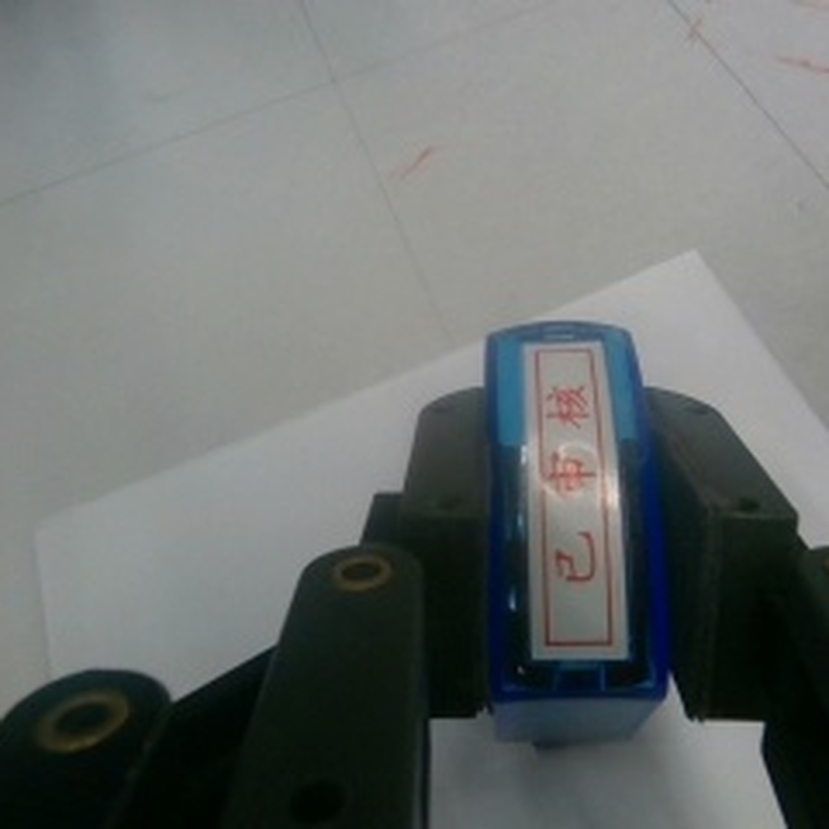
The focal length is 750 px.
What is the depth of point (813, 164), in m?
0.171
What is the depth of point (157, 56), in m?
0.218
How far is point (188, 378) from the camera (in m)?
0.165
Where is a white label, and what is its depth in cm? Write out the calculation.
Pixel: (575, 509)
Edges: (572, 343), (579, 657)
Span in pixels = √((579 − 572)² + (657 − 343)²) = 314 px
Physical span ≈ 3.9 cm
Distance = focal length × physical span ÷ span in pixels = 750 × 3.9 ÷ 314 = 9.3 cm
